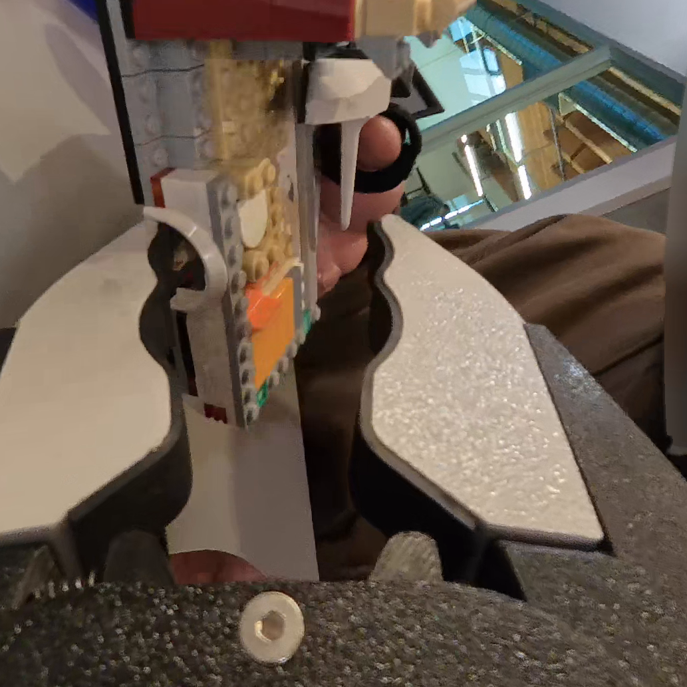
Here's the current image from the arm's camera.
The range from the camera to the point at (x=327, y=46) is 18.4 cm.
Between the point at (x=565, y=446) and the point at (x=504, y=155), the more distant from the lens is the point at (x=504, y=155).
Taking depth into account, the point at (x=565, y=446) and the point at (x=408, y=296) are 3.6 cm apart.
The point at (x=408, y=296) is at a depth of 10.1 cm.
Taking depth into account, the point at (x=91, y=319) and the point at (x=327, y=46) are 14.8 cm apart.
The estimated distance from the point at (x=504, y=155) to the point at (x=78, y=106) is 447.6 cm.
In the comparison between the point at (x=78, y=106) and the point at (x=91, y=319), the closer to the camera is the point at (x=91, y=319).
